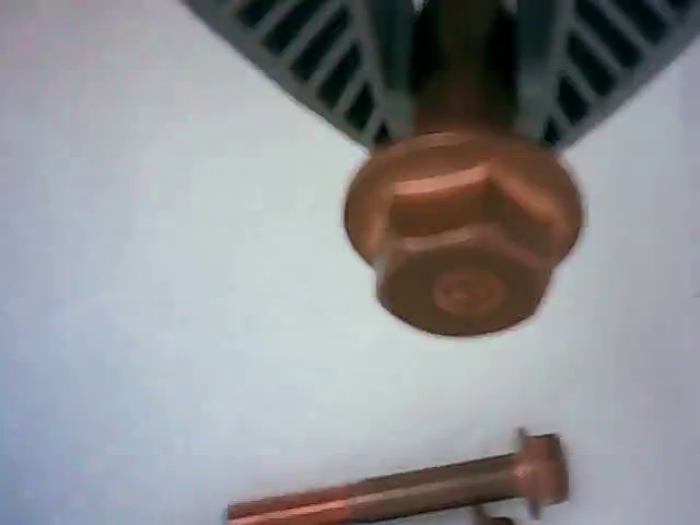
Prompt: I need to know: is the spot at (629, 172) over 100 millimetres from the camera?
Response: yep

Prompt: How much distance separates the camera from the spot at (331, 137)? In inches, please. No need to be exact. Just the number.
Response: 10

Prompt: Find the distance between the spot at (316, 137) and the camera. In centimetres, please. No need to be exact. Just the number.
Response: 24

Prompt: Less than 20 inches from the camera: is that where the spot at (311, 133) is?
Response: yep

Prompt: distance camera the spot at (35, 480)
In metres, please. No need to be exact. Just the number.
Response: 0.26

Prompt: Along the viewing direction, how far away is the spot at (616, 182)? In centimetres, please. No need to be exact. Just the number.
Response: 23

